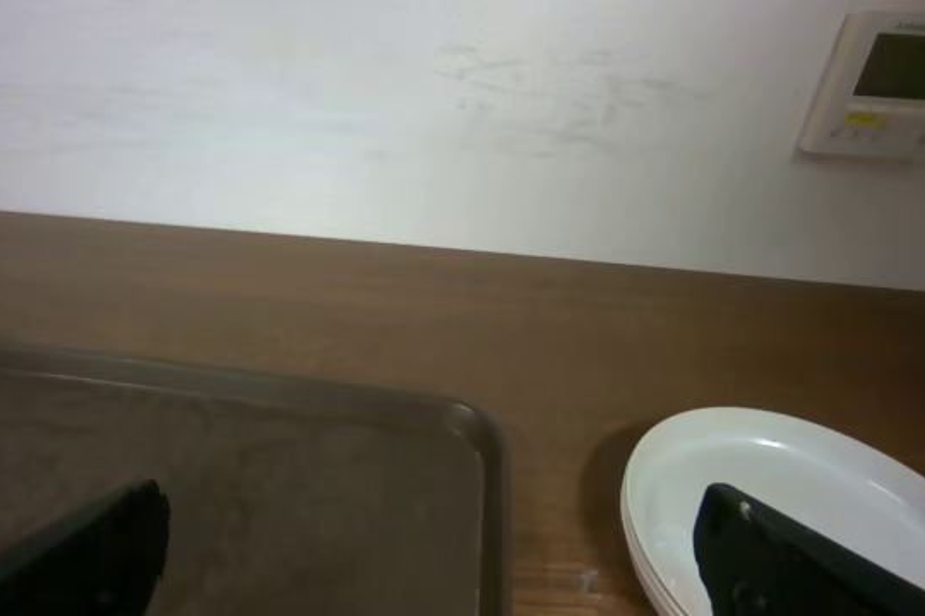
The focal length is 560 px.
Operator: How far the fingers are from the plate at (797,464)? Measure in millimeters. Format: JSON
Robot: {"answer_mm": 341}
